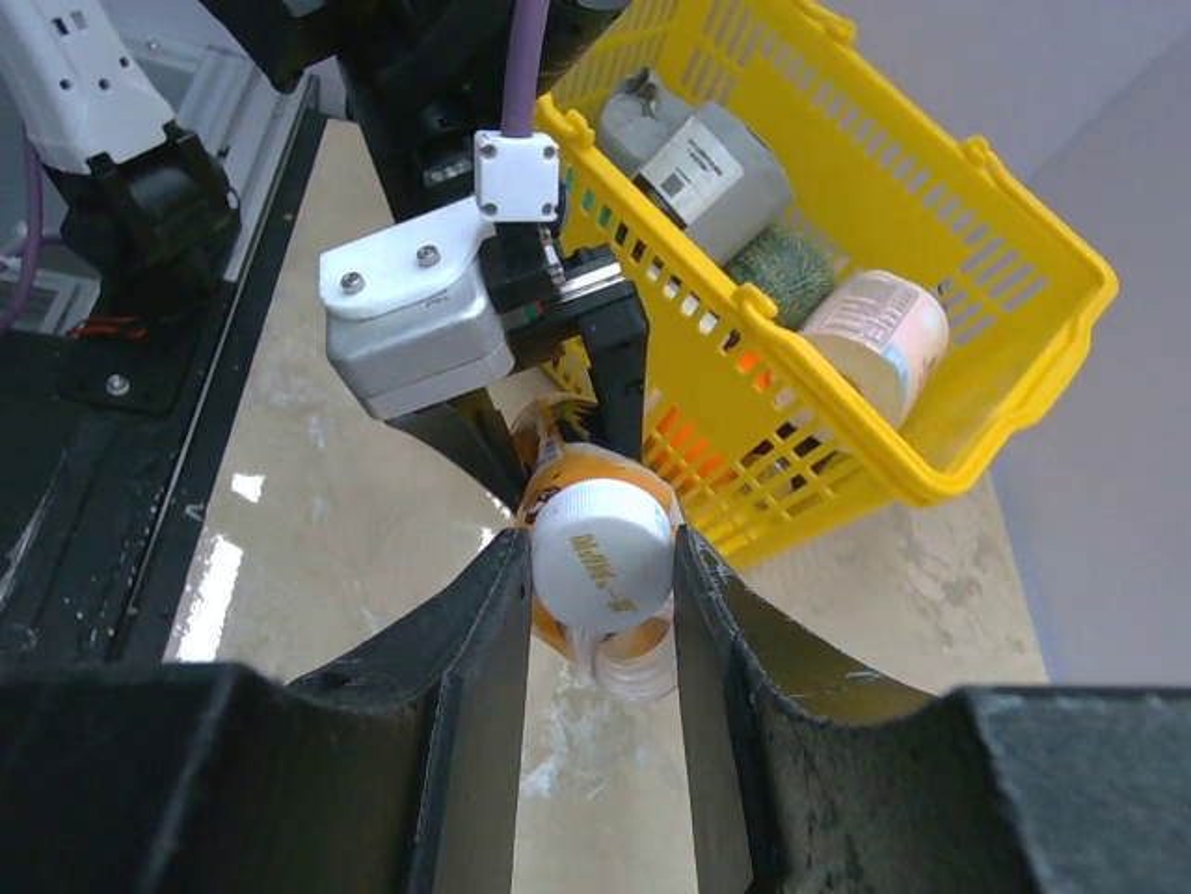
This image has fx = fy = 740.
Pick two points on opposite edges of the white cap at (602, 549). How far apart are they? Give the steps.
Actual size ≈ 3.3 cm
Edges: (602, 479), (602, 632)
Size in pixels = 632 − 479 = 153 px
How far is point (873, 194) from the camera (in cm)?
62.0
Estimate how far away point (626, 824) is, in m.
0.48
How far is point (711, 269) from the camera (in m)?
0.41
